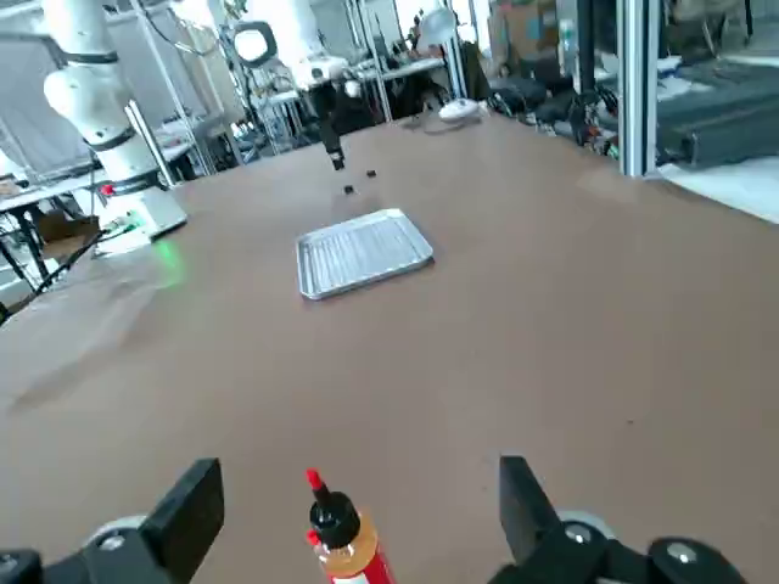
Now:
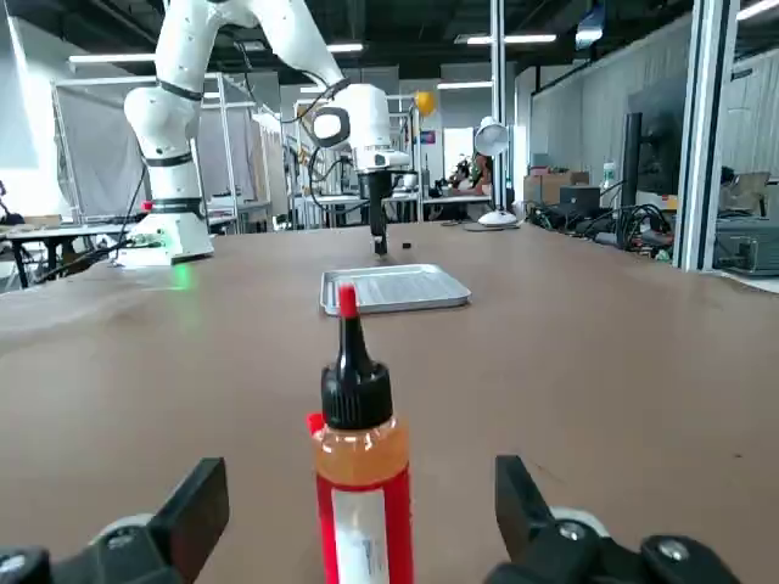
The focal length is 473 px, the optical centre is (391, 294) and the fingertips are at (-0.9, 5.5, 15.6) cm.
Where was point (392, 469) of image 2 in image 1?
[368, 557]
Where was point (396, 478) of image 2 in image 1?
[373, 562]
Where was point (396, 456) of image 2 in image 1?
[370, 552]
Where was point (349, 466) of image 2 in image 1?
[341, 567]
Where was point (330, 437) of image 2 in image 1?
[324, 552]
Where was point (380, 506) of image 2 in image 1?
[363, 579]
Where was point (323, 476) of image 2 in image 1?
[327, 573]
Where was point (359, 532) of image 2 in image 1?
out of view
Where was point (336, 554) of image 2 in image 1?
out of view
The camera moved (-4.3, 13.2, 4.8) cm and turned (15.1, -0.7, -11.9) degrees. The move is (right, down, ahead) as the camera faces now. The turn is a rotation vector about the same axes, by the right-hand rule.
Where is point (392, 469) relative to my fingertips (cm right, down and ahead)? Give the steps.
In image 1: (368, 557)
Lens distortion: small
With the camera's turn undone = (368, 557) rotated by (-15.1, 0.7, 11.9) degrees = (289, 739)
Parallax in y = 739 - 469 = 270 px
Pixels from centre = 739 - 294 = 445 px
Depth = (focal length * move down - pixels from centre * move ahead) / parallax = (473 * 13.2 - 445 * 4.8) / 270 = (6243.6 - 2136) / 270 = 4107.6 / 270 = 15.2 cm
Right of the camera = (x - centre x) * depth / focal length = (392 - 391) * 15.2 / 473 = 0.0 cm
Down from the camera = (y - centre y) * depth / focal length = (469 - 294) * 15.2 / 473 = 5.6 cm
From the fingertips = (right, down, depth) - fingertips = (0.0, 5.6, 15.2) - (-0.9, 5.5, 15.6) = (0.9, 0.1, -0.4) cm
Between the fingers? yes
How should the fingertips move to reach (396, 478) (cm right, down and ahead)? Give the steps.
In image 1: (373, 562)
Lens distortion: small
With the camera's turn undone = (373, 562) rotated by (-15.1, 0.7, 11.9) degrees = (294, 747)
Parallax in y = 747 - 478 = 269 px
Pixels from centre = 747 - 294 = 453 px
Depth = (focal length * move down - pixels from centre * move ahead) / parallax = (473 * 13.2 - 453 * 4.8) / 269 = (6243.6 - 2174.4) / 269 = 4069.2 / 269 = 15.1 cm
Right of the camera = (x - centre x) * depth / focal length = (396 - 391) * 15.1 / 473 = 0.2 cm
Down from the camera = (y - centre y) * depth / focal length = (478 - 294) * 15.1 / 473 = 5.9 cm
From the fingertips = (right, down, depth) - fingertips = (0.2, 5.9, 15.1) - (-0.9, 5.5, 15.6) = (1.1, 0.4, -0.5) cm
Between the fingers? yes
